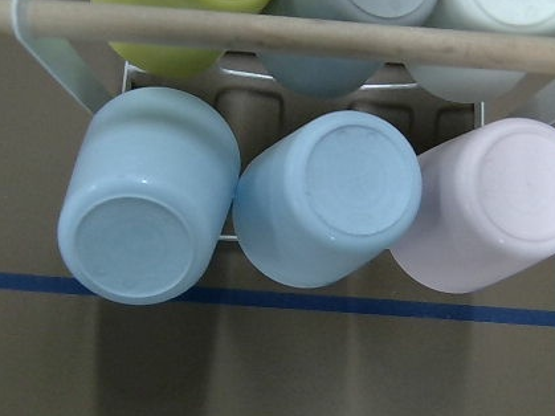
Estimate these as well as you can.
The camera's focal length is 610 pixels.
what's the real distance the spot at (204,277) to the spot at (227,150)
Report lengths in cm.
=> 12.2 centimetres.
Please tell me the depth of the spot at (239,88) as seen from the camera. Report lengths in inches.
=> 15.7 inches.
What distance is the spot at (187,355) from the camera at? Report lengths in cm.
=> 37.7 centimetres.
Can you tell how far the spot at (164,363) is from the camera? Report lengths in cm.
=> 37.7 centimetres.
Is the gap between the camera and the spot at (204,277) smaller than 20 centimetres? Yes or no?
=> No.
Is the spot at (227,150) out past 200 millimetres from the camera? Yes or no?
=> Yes.
